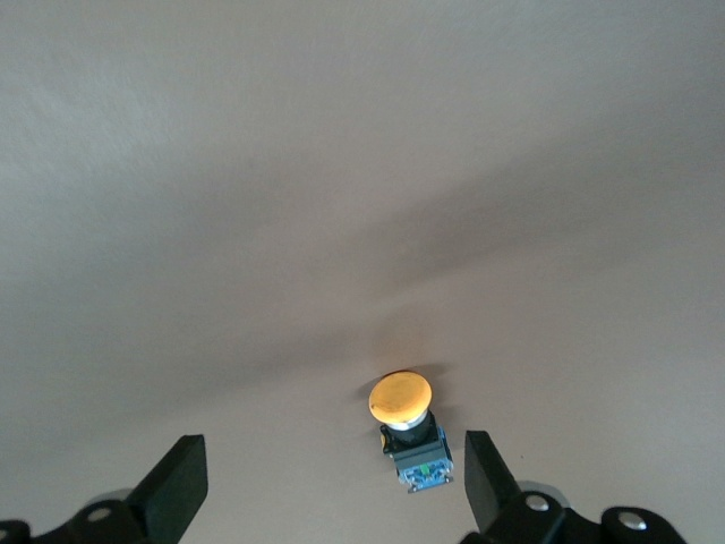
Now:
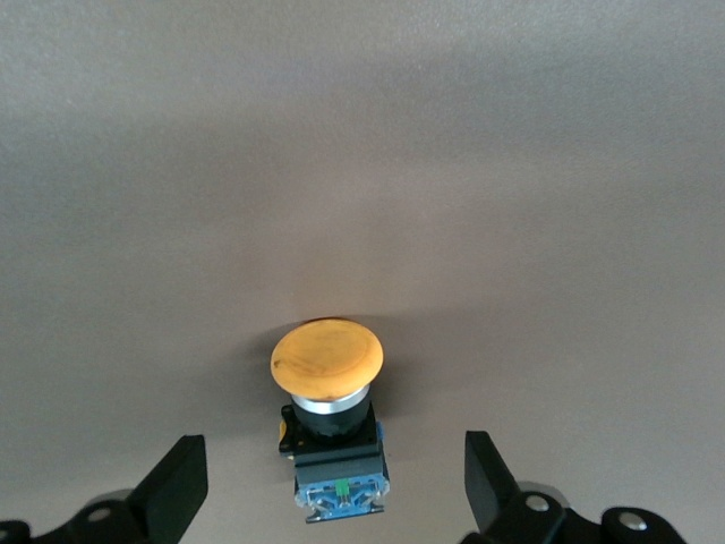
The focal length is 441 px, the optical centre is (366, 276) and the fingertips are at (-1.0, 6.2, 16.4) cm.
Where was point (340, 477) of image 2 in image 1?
[421, 463]
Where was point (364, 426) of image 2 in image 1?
[429, 432]
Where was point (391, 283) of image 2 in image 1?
[429, 346]
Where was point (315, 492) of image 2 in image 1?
[409, 474]
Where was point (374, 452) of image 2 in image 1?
[438, 446]
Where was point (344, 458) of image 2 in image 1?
[421, 452]
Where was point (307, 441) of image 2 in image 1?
[398, 445]
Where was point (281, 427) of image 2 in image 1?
[382, 439]
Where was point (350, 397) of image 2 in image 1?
[416, 419]
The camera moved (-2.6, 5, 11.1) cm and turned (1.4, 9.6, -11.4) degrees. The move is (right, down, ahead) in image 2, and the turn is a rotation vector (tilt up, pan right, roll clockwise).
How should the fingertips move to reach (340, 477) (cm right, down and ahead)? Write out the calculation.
Same point in image 1: (421, 463)
Lens distortion: small
Corrected for the turn = (421, 463) rotated by (-1.4, -9.6, 11.4) degrees = (308, 476)
Disparity in x = 308 - 340 = -32 px
Pixels from centre = 308 - 366 = -58 px
Depth = (focal length * move right - pixels from centre * move ahead) / disparity = (441 * (-2.6) - (-58) * 11.1) / (-32) = (-1146.6 - (-643.8)) / (-32) = -502.8 / (-32) = 15.7 cm
Right of the camera = (x - centre x) * depth / focal length = (340 - 366) * 15.7 / 441 = -0.9 cm
Down from the camera = (y - centre y) * depth / focal length = (477 - 276) * 15.7 / 441 = 7.2 cm
Offset = (right, down, depth) - fingertips = (-0.9, 7.2, 15.7) - (-1.0, 6.2, 16.4) = (0.1, 1.0, -0.7) cm
Would the fingertips close on that exact spot? yes
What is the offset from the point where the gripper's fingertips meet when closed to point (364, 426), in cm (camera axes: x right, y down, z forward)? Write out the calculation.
Same point in image 1: (429, 432)
Lens distortion: small
Corrected for the turn = (429, 432) rotated by (-1.4, -9.6, 11.4) degrees = (322, 446)
Disparity in x = 322 - 364 = -42 px
Pixels from centre = 322 - 366 = -44 px
Depth = (focal length * move right - pixels from centre * move ahead) / disparity = (441 * (-2.6) - (-44) * 11.1) / (-42) = (-1146.6 - (-488.4)) / (-42) = -658.2 / (-42) = 15.7 cm
Right of the camera = (x - centre x) * depth / focal length = (364 - 366) * 15.7 / 441 = -0.1 cm
Down from the camera = (y - centre y) * depth / focal length = (426 - 276) * 15.7 / 441 = 5.3 cm
Offset = (right, down, depth) - fingertips = (-0.1, 5.3, 15.7) - (-1.0, 6.2, 16.4) = (0.9, -0.9, -0.7) cm
Would the fingertips close on that exact spot? yes
